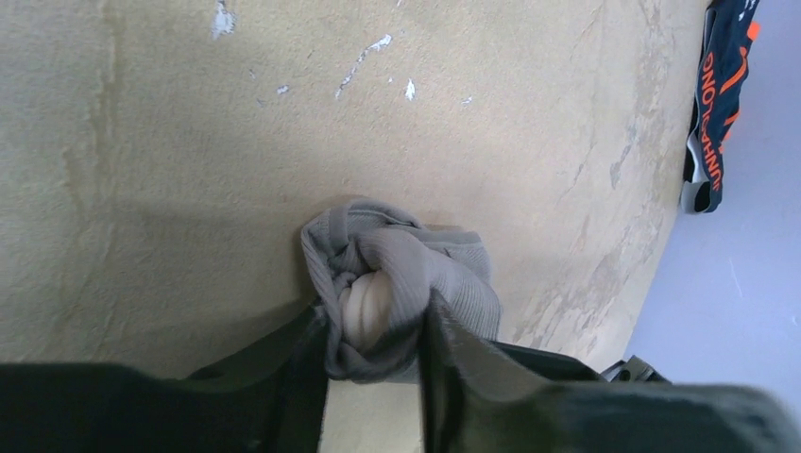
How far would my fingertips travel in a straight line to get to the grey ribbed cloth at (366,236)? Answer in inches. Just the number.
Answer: 1.0
